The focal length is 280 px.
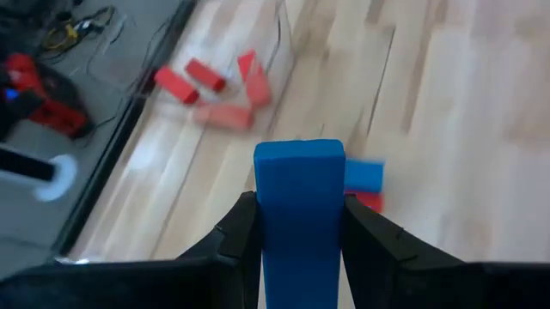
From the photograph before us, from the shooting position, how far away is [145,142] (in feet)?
1.425

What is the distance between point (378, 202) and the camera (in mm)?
285

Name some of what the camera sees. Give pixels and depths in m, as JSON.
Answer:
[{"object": "blue block", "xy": [298, 206], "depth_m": 0.091}]

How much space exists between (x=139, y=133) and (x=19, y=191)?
78.05 inches

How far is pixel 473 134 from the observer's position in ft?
0.962

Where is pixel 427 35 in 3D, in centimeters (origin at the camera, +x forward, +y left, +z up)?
(35.0, -19.1, 15.5)

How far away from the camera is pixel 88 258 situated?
38.9 cm

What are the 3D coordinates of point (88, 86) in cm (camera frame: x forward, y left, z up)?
(195.2, 133.5, 50.3)

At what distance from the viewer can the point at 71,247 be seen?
1.319 ft

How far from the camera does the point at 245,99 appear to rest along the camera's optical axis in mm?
402

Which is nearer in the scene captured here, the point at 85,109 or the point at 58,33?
the point at 85,109

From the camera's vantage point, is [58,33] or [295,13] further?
[58,33]

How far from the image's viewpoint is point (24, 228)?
1650mm

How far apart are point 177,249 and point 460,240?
0.317m

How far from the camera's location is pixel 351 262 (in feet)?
0.294

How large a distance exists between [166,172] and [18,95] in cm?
160.8

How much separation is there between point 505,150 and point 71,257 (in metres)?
0.563

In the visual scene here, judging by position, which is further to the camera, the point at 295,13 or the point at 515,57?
the point at 295,13
